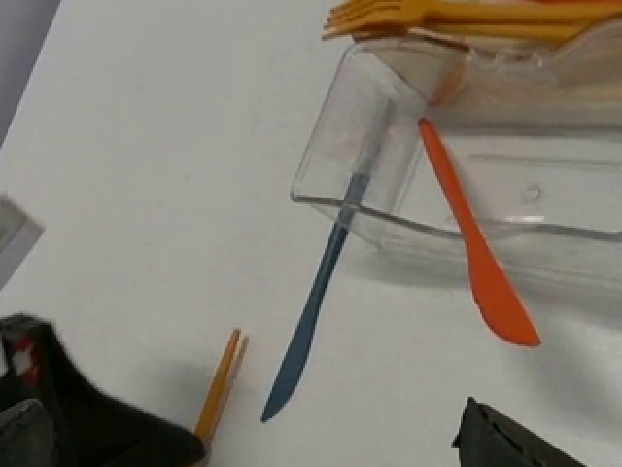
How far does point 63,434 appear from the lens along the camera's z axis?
1.086ft

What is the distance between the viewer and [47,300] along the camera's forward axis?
58.7 centimetres

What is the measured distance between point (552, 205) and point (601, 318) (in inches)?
2.30

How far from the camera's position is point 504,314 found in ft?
0.849

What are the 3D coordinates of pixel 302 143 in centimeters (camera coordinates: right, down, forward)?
(-0.6, -5.3, 46.5)

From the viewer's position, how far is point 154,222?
53.3 centimetres

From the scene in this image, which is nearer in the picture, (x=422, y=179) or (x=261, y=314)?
(x=422, y=179)

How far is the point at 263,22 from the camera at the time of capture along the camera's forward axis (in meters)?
0.545

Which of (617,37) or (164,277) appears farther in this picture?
(164,277)

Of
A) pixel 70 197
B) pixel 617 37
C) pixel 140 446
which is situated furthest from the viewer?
pixel 70 197

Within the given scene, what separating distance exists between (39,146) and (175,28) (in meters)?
0.181

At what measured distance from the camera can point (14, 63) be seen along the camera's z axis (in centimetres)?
81.3

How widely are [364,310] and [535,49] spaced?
0.465 ft

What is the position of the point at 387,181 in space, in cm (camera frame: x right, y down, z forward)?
(4.0, -2.6, 40.6)

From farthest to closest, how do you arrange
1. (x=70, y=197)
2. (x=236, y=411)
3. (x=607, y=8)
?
(x=70, y=197)
(x=236, y=411)
(x=607, y=8)

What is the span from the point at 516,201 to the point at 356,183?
0.078 metres

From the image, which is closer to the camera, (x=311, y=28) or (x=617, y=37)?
(x=617, y=37)

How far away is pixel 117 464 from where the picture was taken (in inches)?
14.31

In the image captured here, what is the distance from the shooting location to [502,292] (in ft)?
0.875

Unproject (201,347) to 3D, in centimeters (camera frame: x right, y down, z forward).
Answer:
(-6.6, 6.8, 44.9)

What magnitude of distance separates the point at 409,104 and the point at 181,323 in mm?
190

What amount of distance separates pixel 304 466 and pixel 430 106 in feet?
0.636

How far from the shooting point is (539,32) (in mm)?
340
